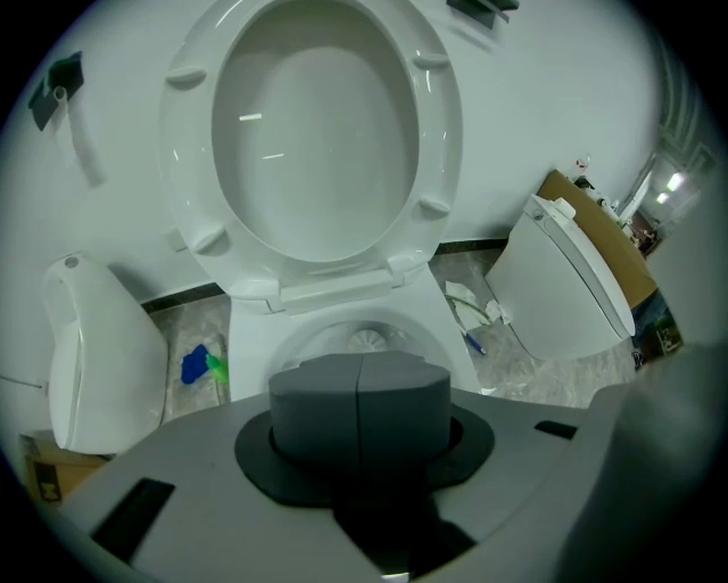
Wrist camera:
### i need the depth for the spot at (425, 331)
Use a full sentence.
Looking through the camera, the spot at (425, 331) is about 26.7 centimetres away.

### Calculate the distance from the spot at (381, 157) to the spot at (387, 214). Use a full sentence.
The distance from the spot at (381, 157) to the spot at (387, 214) is 8.2 centimetres.

### Estimate the camera's range to the spot at (289, 277). Use a full sentence.
In this image, the depth of the spot at (289, 277) is roughly 23.6 centimetres.

### What's the distance to the spot at (340, 246) from the camera position? Use a full sentence.
The distance from the camera to the spot at (340, 246) is 22.9 centimetres.

### For this image, determine the depth of the spot at (381, 157). Use a full sentence.
The spot at (381, 157) appears at a camera distance of 19.6 centimetres.

### Depth of the spot at (428, 276) from the viewer? Use a full sentence.
The picture puts the spot at (428, 276) at a depth of 33.0 centimetres.

### How far away does the spot at (390, 240) sit from the point where this was shot? Use a full sentence.
The distance between the lens and the spot at (390, 240) is 24.0 centimetres.

### is the spot at (387, 214) further away than 10 centimetres from cam
(Y/N)
Y

